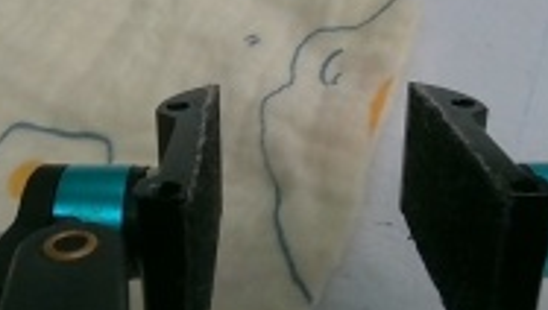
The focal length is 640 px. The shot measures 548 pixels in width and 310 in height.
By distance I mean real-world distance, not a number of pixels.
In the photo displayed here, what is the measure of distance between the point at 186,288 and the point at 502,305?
3.7 centimetres

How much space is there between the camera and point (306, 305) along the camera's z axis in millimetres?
120

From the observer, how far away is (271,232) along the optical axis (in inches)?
4.96

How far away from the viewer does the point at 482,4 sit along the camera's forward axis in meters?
0.158

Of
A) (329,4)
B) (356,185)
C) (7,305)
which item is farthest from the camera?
(329,4)

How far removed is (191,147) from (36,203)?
2.0 cm

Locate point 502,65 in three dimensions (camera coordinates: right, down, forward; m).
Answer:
(0.053, -0.021, 0.149)

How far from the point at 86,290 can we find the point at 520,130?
0.357 feet

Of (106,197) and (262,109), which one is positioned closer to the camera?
(106,197)

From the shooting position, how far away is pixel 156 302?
75 mm

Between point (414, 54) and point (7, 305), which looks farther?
point (414, 54)

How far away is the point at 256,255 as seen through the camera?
0.124 meters

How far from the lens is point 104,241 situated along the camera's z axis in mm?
68

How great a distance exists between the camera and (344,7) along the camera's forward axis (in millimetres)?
154

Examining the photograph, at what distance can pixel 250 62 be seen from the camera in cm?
14.5

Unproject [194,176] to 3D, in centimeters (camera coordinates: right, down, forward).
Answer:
(-1.0, 0.3, 7.8)

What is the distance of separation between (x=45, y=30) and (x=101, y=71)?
0.019 meters

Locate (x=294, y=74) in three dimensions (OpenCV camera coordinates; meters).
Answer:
(0.004, -0.018, 0.144)

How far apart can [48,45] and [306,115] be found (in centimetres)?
6.1

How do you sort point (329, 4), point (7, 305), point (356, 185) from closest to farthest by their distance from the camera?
point (7, 305) < point (356, 185) < point (329, 4)

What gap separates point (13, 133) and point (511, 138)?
0.107 m

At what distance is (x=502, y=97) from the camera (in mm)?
145
